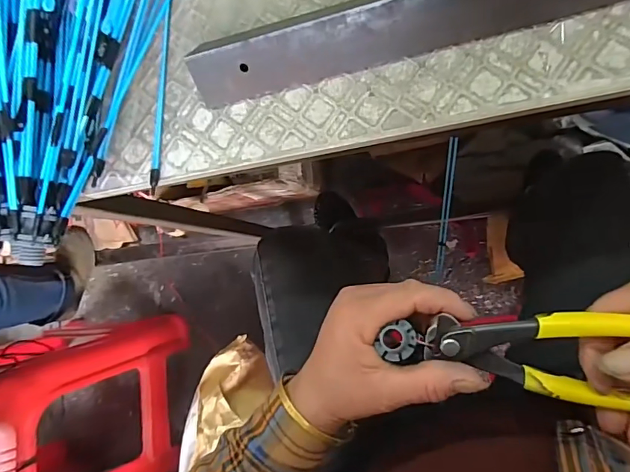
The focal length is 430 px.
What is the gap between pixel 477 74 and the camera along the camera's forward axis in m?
0.259

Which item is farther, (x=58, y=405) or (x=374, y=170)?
(x=58, y=405)

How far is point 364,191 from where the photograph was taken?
1048mm

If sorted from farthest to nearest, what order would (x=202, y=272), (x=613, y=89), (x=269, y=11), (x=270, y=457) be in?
(x=202, y=272), (x=269, y=11), (x=270, y=457), (x=613, y=89)

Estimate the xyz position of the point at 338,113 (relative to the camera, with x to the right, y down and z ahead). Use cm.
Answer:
(1.6, -8.1, 28.7)

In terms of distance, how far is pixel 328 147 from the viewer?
0.287 meters

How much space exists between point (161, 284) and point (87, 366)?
327 millimetres

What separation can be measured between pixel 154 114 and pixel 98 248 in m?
0.895

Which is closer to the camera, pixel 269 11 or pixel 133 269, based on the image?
pixel 269 11

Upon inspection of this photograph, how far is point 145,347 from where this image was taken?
1.047 m

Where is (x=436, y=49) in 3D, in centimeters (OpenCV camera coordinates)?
(7.7, -11.8, 26.9)

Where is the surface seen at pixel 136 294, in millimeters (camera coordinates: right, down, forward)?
(-493, 164, 1267)

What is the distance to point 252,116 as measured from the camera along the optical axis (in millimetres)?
308

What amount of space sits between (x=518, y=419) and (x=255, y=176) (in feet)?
2.496

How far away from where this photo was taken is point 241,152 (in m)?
0.307

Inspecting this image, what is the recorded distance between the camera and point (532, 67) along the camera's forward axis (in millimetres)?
249

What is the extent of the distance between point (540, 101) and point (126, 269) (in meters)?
1.221

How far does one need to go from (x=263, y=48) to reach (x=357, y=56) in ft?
0.199

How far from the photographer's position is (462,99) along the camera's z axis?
261 millimetres

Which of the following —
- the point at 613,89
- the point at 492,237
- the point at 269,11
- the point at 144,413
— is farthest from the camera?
the point at 144,413

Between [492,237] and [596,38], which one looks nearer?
[596,38]

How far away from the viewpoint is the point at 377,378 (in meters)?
0.243

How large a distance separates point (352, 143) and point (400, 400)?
0.161 meters
